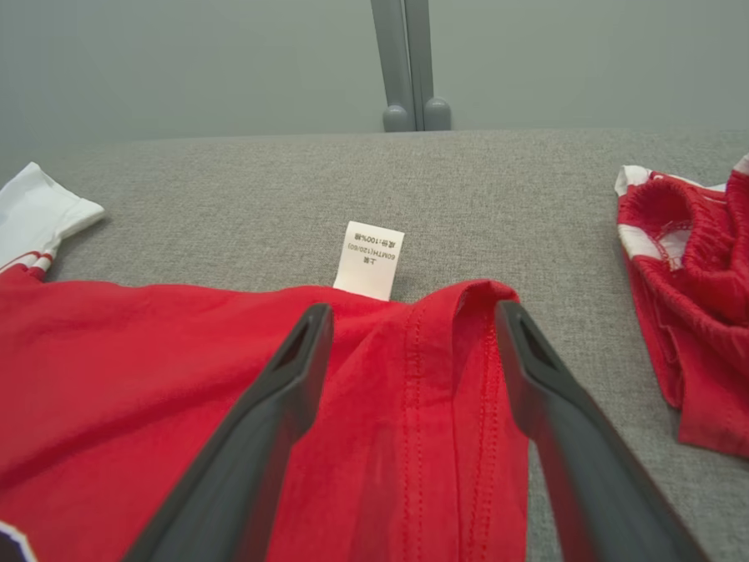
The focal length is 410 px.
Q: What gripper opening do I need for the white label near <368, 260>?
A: 0.024 m
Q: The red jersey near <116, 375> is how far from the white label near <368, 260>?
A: 0.114 m
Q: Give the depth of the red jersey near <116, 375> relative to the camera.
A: 0.166 m
